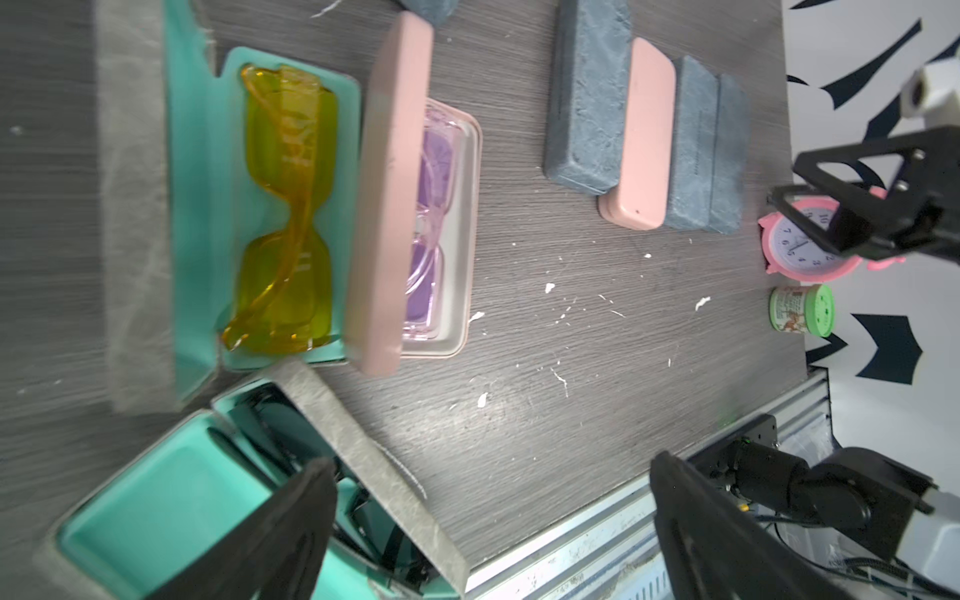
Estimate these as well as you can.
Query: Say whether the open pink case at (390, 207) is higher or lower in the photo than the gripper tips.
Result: higher
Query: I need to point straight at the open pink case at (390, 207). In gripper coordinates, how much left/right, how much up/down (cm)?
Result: left 4.3 cm, then up 5.2 cm
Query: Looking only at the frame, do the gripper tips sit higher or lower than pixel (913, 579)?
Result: higher
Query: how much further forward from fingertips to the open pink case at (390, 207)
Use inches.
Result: approx. 3.3 in
